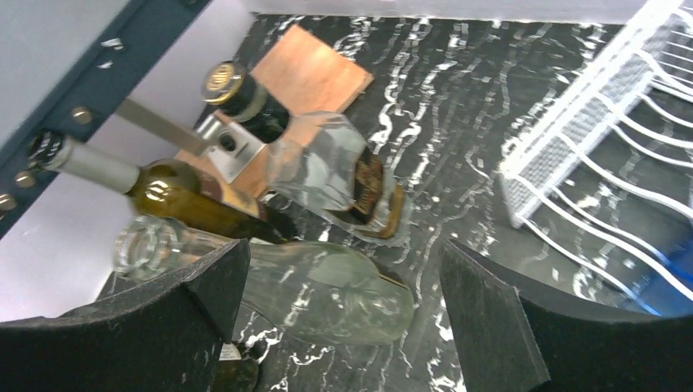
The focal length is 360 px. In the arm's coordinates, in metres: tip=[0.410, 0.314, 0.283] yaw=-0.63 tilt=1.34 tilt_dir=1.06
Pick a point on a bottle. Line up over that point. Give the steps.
Bottle: at (169, 189)
Going straight down, the gripper lands at: (456, 315)
Offset right in the image ≈ -0.205 m
Offset up in the image ≈ 0.100 m
Image right, in the arm's axes = (cos(yaw), sin(yaw)) = (cos(-0.63), sin(-0.63)) = (0.808, -0.589)
Image up, in the arm's axes = (-sin(yaw), cos(yaw)) = (0.589, 0.808)
Move = offset right * image right + offset up * image up = -0.205 * (0.808, -0.589) + 0.100 * (0.589, 0.808) = (-0.107, 0.202) m
Target = tip + move = (0.410, 0.314) + (-0.107, 0.202) = (0.303, 0.516) m
Distance to move = sqrt((-0.107)^2 + 0.202^2) = 0.229 m
Lined up to begin with (within 0.02 m)? 0.229 >= 0.02, so no
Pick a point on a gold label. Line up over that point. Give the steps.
Gold label: at (220, 77)
Going straight down, the gripper lands at: (456, 315)
Offset right in the image ≈ -0.066 m
Offset up in the image ≈ 0.103 m
Image right, in the arm's axes = (cos(yaw), sin(yaw)) = (cos(-0.63), sin(-0.63)) = (0.808, -0.589)
Image up, in the arm's axes = (-sin(yaw), cos(yaw)) = (0.589, 0.808)
Move = offset right * image right + offset up * image up = -0.066 * (0.808, -0.589) + 0.103 * (0.589, 0.808) = (0.007, 0.122) m
Target = tip + move = (0.410, 0.314) + (0.007, 0.122) = (0.417, 0.436) m
Distance to move = sqrt(0.007^2 + 0.122^2) = 0.122 m
Lined up to begin with (within 0.02 m)? 0.122 >= 0.02, so no
